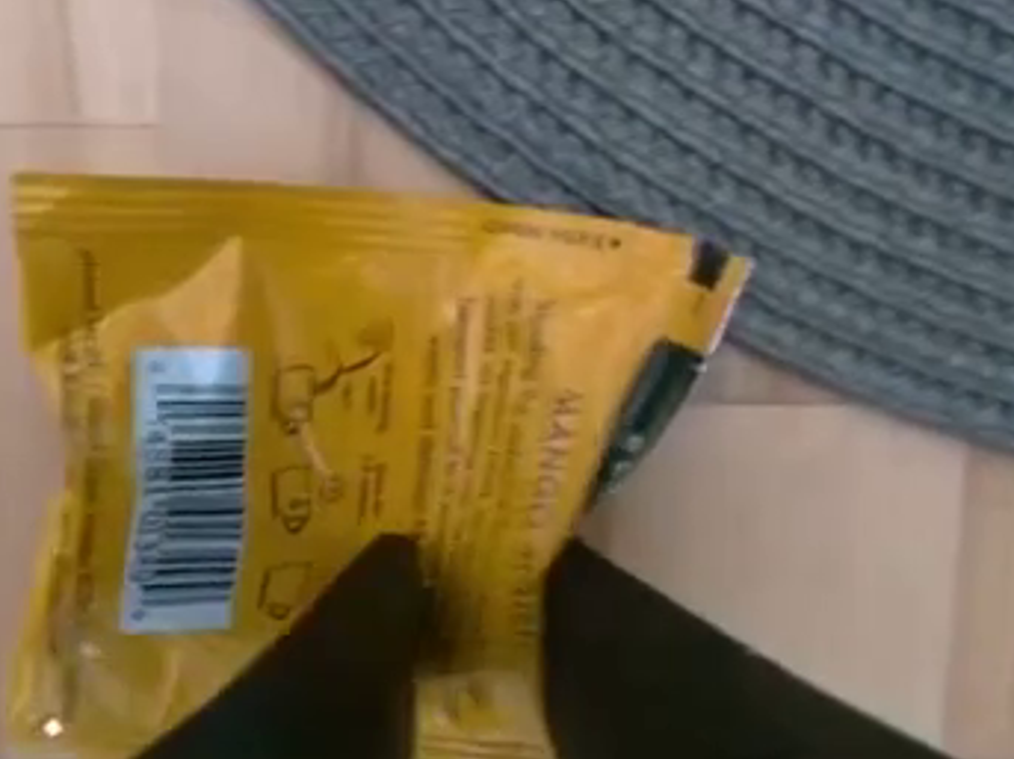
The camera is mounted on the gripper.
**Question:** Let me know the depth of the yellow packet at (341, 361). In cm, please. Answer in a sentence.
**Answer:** Along the camera's viewing axis, the yellow packet at (341, 361) is 8.5 centimeters out.

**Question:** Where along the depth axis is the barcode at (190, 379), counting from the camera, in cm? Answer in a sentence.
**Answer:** In this image, the depth of the barcode at (190, 379) is roughly 8.5 centimeters.

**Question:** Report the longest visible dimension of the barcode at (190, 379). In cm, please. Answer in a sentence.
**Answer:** Based on the photo, the length of the barcode at (190, 379) is estimated at 2.7 centimeters.

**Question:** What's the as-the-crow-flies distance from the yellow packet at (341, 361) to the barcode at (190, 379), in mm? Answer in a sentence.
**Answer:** The direct distance between the yellow packet at (341, 361) and the barcode at (190, 379) works out to 13 millimeters.

